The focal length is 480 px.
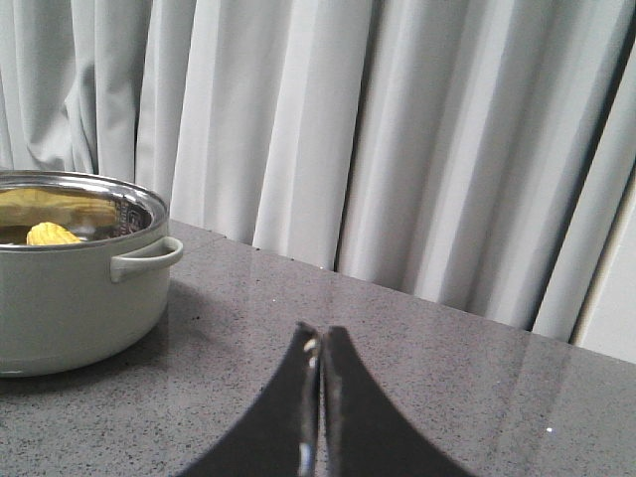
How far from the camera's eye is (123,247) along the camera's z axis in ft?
1.42

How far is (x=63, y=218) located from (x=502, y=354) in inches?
22.23

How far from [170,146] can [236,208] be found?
16.7 cm

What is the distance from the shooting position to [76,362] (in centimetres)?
43.5

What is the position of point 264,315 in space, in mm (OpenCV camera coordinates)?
(-72, 111, 616)

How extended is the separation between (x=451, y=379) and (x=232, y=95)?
1.787 feet

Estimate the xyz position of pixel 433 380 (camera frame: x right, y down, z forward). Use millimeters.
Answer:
(124, 168, 541)

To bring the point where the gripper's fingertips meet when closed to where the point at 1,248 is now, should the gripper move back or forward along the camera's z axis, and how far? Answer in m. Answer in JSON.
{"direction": "forward", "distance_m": 0.259}

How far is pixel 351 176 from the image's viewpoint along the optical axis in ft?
2.53

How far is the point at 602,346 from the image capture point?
26.11 inches

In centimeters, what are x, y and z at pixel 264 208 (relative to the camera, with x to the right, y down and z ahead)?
(-9.6, -3.3, 81.4)

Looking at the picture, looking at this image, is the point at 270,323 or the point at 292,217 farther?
the point at 292,217

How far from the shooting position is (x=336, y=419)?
0.08 meters

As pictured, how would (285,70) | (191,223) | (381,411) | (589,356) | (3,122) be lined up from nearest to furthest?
(381,411), (589,356), (285,70), (191,223), (3,122)

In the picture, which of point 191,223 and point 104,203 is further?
point 191,223

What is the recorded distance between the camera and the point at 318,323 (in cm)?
61.8

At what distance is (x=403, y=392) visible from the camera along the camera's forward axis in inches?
20.09

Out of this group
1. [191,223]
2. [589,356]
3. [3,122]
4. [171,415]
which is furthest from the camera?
[3,122]

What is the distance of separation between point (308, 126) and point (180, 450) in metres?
0.49

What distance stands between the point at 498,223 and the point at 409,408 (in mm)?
346

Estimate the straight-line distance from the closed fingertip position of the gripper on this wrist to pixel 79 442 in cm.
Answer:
35.1

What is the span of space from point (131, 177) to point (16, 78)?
0.974 feet

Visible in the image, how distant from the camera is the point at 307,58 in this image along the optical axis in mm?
711

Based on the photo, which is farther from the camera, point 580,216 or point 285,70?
point 285,70

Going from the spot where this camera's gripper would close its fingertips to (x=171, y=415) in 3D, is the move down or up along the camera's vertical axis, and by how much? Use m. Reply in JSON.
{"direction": "down", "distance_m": 0.130}

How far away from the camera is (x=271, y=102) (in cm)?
79.6

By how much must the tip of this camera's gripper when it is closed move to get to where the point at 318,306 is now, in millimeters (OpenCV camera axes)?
(-5, 75, 541)
